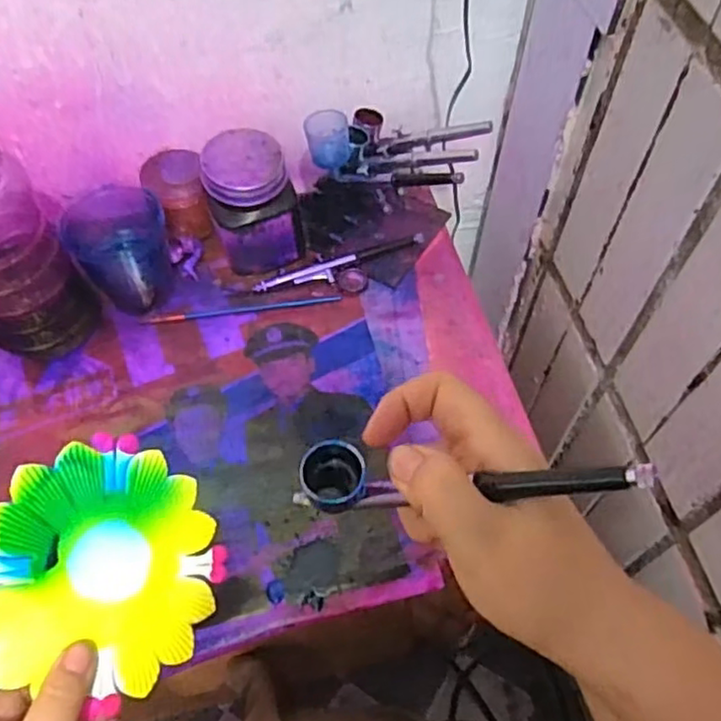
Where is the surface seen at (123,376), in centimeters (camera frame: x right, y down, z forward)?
(-18.3, 1.3, 51.1)

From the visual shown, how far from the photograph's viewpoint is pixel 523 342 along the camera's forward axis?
0.705 metres

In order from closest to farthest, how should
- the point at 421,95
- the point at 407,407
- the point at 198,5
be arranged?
the point at 407,407
the point at 198,5
the point at 421,95

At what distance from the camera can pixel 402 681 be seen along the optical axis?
2.801ft

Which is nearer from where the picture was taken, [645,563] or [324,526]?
[324,526]

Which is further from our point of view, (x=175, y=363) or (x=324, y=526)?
(x=175, y=363)

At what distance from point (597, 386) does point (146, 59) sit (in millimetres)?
442

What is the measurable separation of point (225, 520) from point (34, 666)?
6.37 inches

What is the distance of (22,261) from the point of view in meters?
0.450

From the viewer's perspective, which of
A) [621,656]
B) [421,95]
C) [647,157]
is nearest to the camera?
[621,656]

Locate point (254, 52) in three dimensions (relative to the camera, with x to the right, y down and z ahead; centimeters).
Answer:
(-8.2, -23.9, 51.4)

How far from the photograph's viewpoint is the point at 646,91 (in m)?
0.412

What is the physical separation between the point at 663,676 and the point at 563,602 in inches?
1.64

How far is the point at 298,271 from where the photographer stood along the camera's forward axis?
0.557m

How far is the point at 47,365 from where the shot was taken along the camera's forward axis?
51.5 centimetres

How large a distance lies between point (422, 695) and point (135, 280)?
2.133 ft

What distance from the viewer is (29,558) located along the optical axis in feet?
1.010

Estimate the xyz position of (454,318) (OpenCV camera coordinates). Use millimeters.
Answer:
(76, -34, 535)

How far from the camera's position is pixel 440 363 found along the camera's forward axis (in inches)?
20.25

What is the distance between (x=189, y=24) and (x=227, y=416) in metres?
0.288

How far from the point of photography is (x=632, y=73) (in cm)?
42.4

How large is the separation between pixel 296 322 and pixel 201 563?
0.220 meters
